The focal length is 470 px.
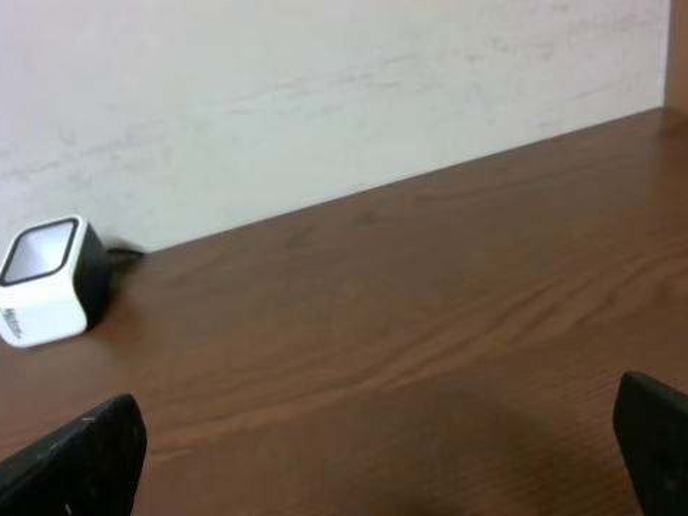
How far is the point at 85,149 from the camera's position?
549mm

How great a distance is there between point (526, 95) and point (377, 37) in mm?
207

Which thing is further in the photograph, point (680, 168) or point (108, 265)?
point (108, 265)

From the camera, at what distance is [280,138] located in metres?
0.57

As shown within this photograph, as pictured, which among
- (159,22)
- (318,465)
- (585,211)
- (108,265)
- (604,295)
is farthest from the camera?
(108,265)

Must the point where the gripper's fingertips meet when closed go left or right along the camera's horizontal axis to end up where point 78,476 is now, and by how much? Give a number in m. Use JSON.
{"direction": "left", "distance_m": 0.047}

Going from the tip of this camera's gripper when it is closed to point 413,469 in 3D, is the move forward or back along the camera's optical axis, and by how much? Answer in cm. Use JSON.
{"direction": "forward", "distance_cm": 16.9}

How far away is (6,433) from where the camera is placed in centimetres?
37.3

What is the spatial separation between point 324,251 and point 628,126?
435mm

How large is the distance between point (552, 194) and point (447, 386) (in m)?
0.28

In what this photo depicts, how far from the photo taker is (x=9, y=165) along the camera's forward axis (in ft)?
1.80

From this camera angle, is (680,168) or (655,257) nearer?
(655,257)

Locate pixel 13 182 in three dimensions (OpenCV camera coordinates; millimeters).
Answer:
(-386, -88, 559)

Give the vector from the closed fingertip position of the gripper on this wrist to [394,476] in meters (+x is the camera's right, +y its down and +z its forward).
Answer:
(0.025, 0.089, 0.167)

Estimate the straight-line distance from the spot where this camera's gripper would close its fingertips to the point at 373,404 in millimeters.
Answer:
225

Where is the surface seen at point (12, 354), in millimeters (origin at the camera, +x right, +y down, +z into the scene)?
(-326, 95, 470)

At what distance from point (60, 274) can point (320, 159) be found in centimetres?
31.0

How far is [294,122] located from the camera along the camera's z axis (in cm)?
56.2

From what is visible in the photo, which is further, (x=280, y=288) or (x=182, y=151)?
(x=182, y=151)

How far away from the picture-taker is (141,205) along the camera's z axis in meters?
0.59

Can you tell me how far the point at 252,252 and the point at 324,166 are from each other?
14.8 centimetres

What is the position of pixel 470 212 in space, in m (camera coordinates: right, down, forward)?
(0.137, -0.048, 0.493)

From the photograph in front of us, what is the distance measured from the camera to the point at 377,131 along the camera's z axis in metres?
0.58

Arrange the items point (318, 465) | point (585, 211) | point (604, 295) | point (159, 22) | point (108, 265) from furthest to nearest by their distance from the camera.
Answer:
1. point (108, 265)
2. point (159, 22)
3. point (585, 211)
4. point (604, 295)
5. point (318, 465)

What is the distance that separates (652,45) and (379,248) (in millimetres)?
453

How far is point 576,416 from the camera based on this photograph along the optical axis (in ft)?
0.87

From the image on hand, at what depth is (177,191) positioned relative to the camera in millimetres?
587
